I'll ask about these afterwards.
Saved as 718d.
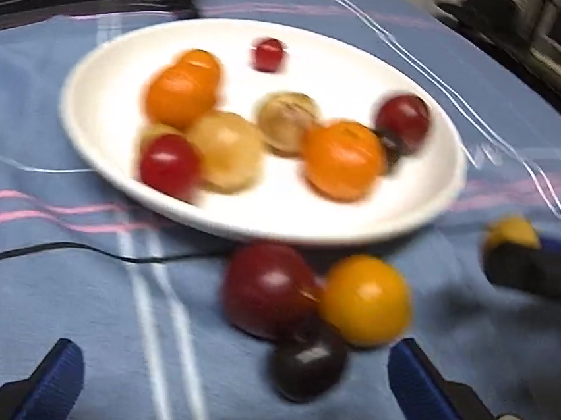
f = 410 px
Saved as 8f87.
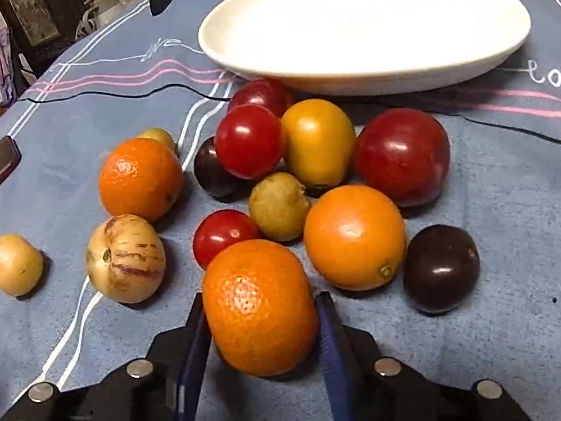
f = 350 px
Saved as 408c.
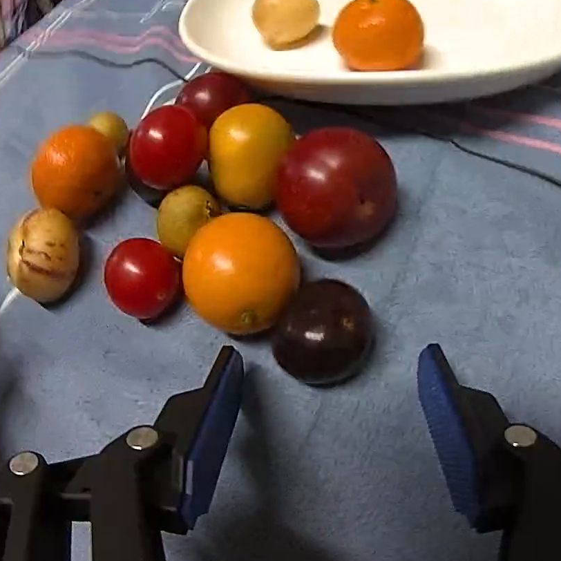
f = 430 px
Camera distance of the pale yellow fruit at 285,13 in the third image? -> ~8.0 in
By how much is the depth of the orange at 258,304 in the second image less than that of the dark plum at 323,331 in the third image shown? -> 0.8 in
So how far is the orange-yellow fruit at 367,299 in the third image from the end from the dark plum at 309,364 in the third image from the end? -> ~1.4 in
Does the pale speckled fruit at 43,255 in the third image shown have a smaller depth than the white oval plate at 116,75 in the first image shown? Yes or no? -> yes
